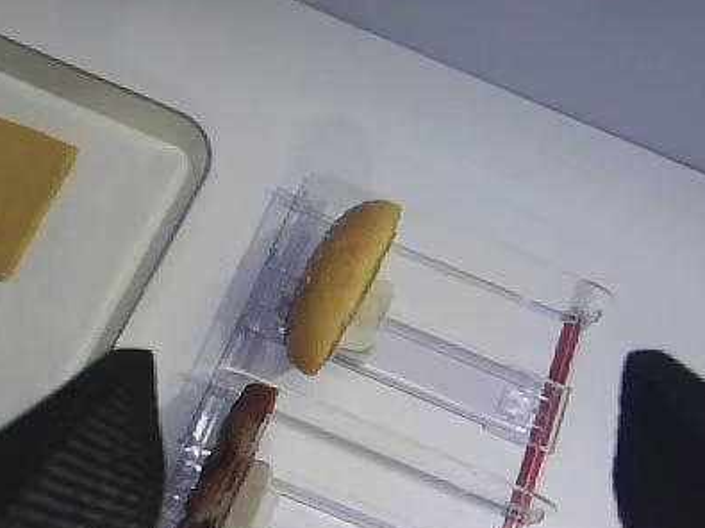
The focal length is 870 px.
[request] Do you think point x=227, y=255 or the bun is closer to the camera? Tell me briefly.
[reply] The closer one is the bun.
